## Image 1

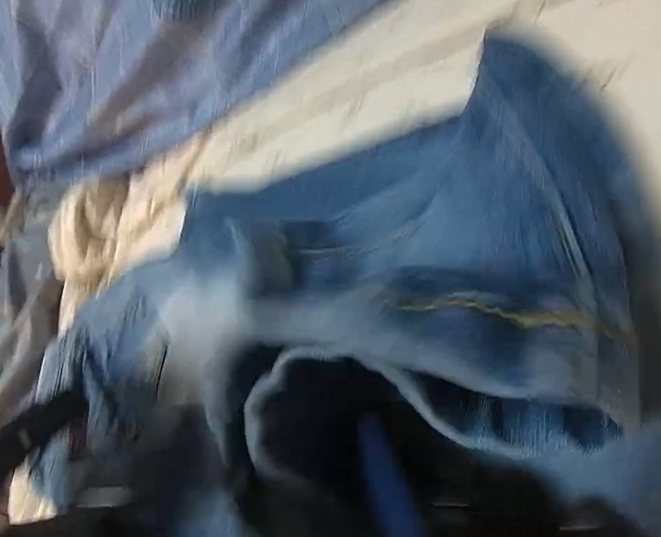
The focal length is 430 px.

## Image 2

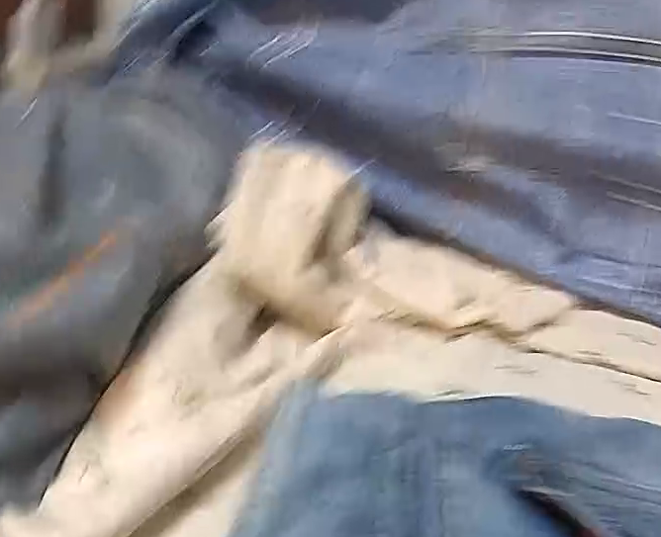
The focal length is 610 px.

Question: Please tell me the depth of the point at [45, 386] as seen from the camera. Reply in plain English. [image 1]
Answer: Looks like 330 millimeters.

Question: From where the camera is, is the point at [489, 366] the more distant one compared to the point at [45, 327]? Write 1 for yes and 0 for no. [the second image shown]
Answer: 1

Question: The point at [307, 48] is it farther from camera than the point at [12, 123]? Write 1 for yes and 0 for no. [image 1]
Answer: 0

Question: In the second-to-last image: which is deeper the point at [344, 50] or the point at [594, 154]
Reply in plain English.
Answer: That's the point at [344, 50].

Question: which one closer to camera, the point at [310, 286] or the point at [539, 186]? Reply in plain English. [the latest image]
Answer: It's the point at [310, 286].

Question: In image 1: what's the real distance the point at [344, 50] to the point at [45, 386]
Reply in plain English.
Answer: approx 402 millimeters

